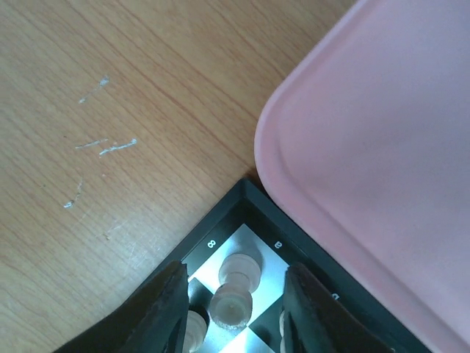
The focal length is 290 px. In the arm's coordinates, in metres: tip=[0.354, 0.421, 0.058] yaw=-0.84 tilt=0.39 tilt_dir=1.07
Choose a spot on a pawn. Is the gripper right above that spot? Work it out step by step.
Pawn: at (230, 308)
Where the gripper would land: (239, 274)
Error right in the image ~ -0.002 m
Error up in the image ~ -0.008 m
Image right, in the arm's axes = (cos(yaw), sin(yaw)) = (cos(-0.84), sin(-0.84)) = (0.667, -0.745)
Image up, in the arm's axes = (-sin(yaw), cos(yaw)) = (0.745, 0.667)
Move = error right * image right + error up * image up = -0.002 * (0.667, -0.745) + (-0.008) * (0.745, 0.667) = (-0.007, -0.004) m
Target = tip + move = (0.354, 0.421) + (-0.007, -0.004) = (0.347, 0.417) m
Distance to move = sqrt((-0.007)**2 + (-0.004)**2) = 0.008 m
Lined up (within 0.02 m)? 0.008 < 0.02, so yes
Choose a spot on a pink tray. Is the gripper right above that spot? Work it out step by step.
Pink tray: at (363, 139)
Where the gripper would land: (239, 274)
Error right in the image ~ 0.048 m
Error up in the image ~ 0.048 m
Image right, in the arm's axes = (cos(yaw), sin(yaw)) = (cos(-0.84), sin(-0.84)) = (0.667, -0.745)
Image up, in the arm's axes = (-sin(yaw), cos(yaw)) = (0.745, 0.667)
Move = error right * image right + error up * image up = 0.048 * (0.667, -0.745) + 0.048 * (0.745, 0.667) = (0.068, -0.004) m
Target = tip + move = (0.354, 0.421) + (0.068, -0.004) = (0.422, 0.417) m
Distance to move = sqrt(0.068**2 + (-0.004)**2) = 0.068 m
Lined up (within 0.02 m)? 0.068 >= 0.02, so no
